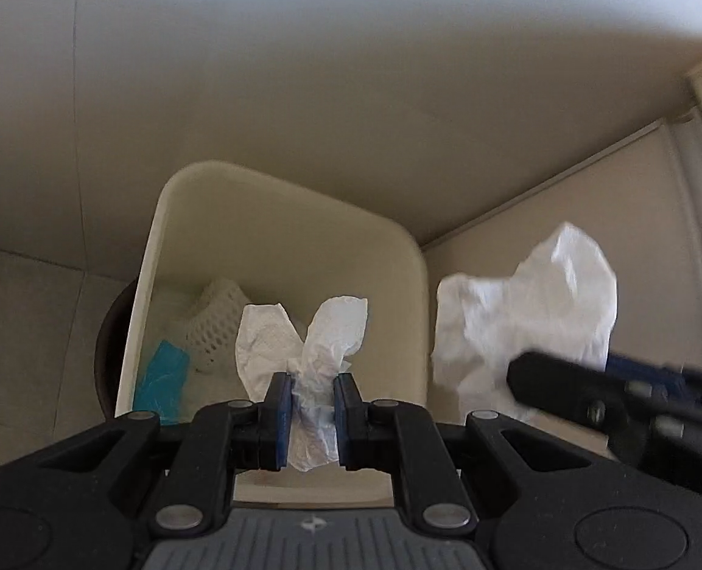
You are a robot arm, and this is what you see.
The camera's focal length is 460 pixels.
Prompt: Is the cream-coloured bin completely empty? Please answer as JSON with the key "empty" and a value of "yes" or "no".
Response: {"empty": "no"}

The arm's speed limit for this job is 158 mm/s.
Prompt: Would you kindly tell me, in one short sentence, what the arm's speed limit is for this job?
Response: The arm's speed limit is 158 mm/s.

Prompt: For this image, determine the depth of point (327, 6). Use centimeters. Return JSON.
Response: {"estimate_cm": 19.0}

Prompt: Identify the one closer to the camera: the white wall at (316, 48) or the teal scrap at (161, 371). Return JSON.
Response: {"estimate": "white wall"}

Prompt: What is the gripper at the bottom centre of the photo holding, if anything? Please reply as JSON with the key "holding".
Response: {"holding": "a crumpled piece of white tissue or paper towel"}

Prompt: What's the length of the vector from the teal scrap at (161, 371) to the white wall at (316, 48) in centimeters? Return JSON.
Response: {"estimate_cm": 28.8}

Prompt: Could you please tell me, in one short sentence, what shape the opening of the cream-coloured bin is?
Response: The bin's opening is roughly rectangular with rounded corners.

